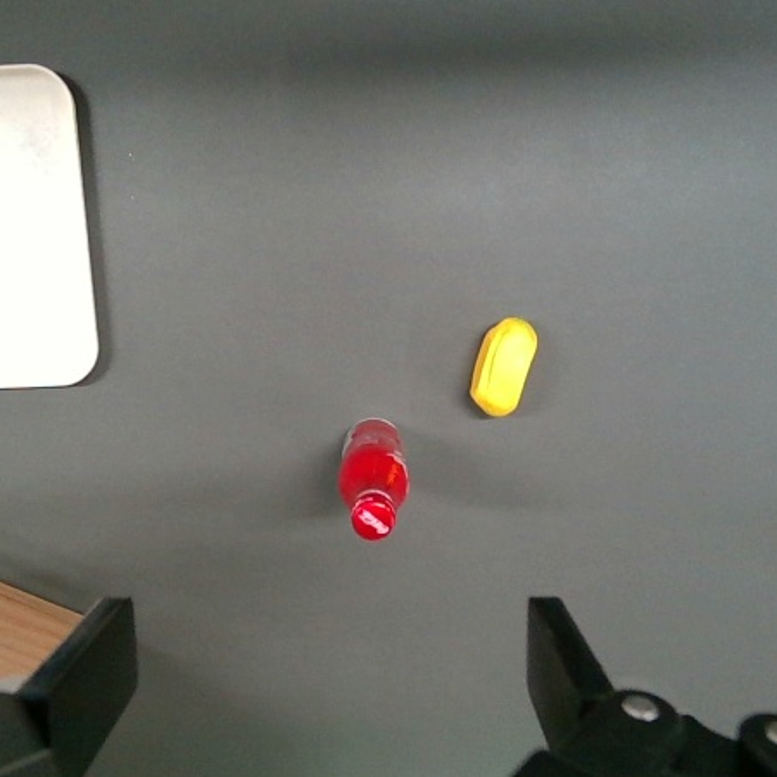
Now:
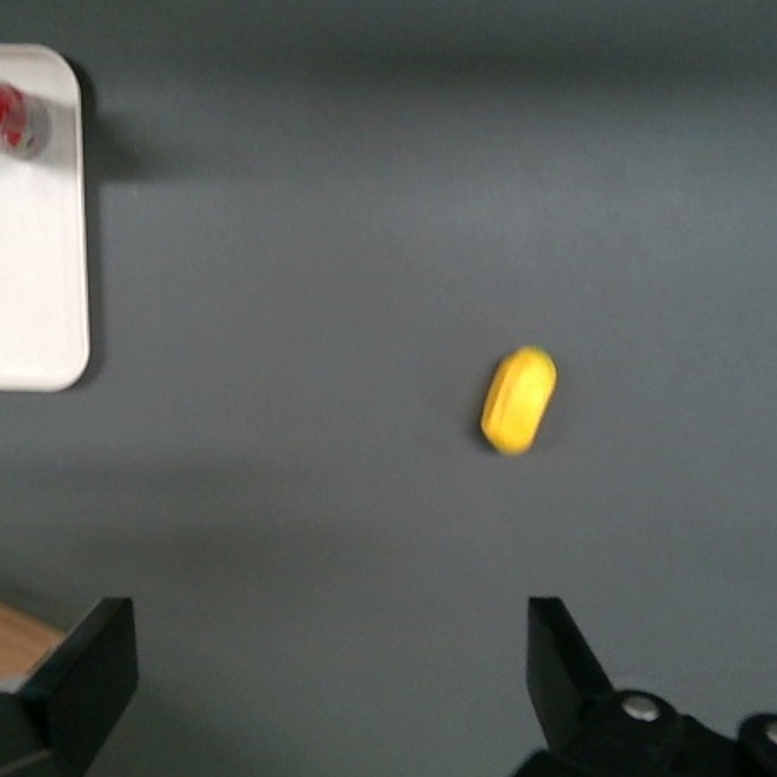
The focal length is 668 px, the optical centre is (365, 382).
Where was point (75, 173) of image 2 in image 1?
[74, 181]
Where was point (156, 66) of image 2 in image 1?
[144, 75]
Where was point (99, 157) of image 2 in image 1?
[97, 165]
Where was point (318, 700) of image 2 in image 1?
[334, 665]
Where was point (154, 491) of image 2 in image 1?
[167, 476]
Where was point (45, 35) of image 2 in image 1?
[36, 54]
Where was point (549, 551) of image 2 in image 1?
[543, 509]
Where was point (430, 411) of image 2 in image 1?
[422, 384]
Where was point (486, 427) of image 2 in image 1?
[474, 394]
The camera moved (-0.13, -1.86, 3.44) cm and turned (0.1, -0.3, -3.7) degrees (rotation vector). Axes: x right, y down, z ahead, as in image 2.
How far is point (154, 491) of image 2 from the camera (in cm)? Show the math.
Match in image 1: (167, 476)
Lens distortion: small
Without the rotation = (167, 476) rotated by (-0.1, 0.3, 3.7) degrees = (165, 464)
Shift in y = 464 - 491 = -27 px
Pixels from centre = 464 - 382 = 82 px
Depth = (focal length * move down - pixels from centre * move ahead) / shift = (668 * (-1.86) - 82 * 3.44) / (-27) = (-1242.48 - 282.08) / (-27) = -1524.56 / (-27) = 56.5 cm
